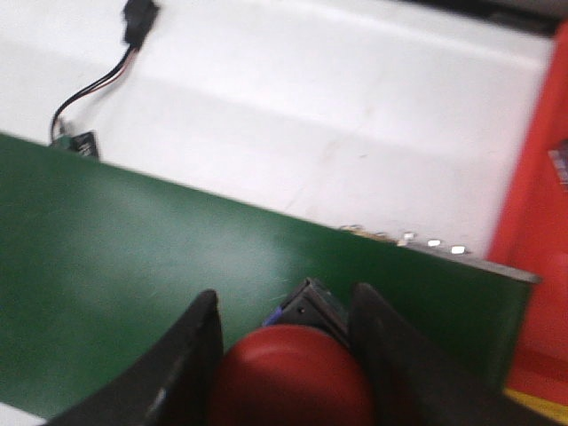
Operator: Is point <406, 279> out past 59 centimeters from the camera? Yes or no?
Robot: no
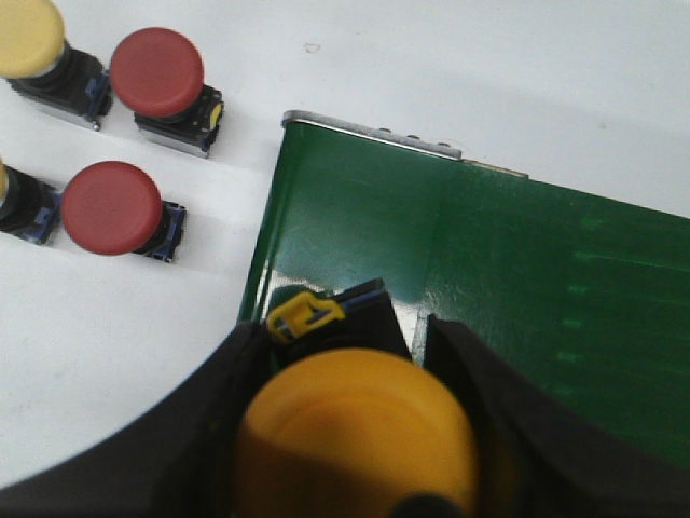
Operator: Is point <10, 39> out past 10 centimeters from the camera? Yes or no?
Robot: yes
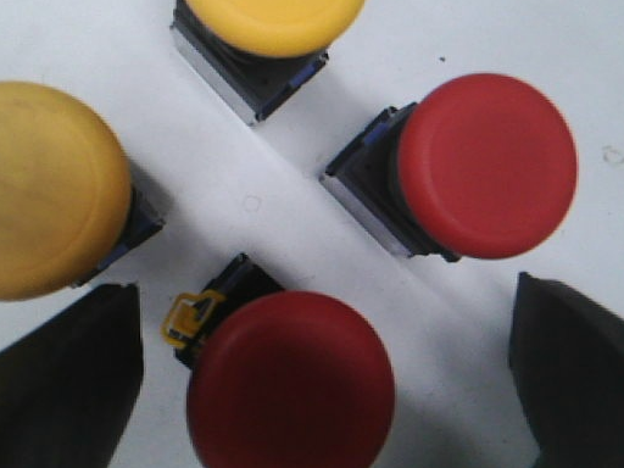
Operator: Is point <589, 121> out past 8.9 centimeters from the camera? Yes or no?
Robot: yes
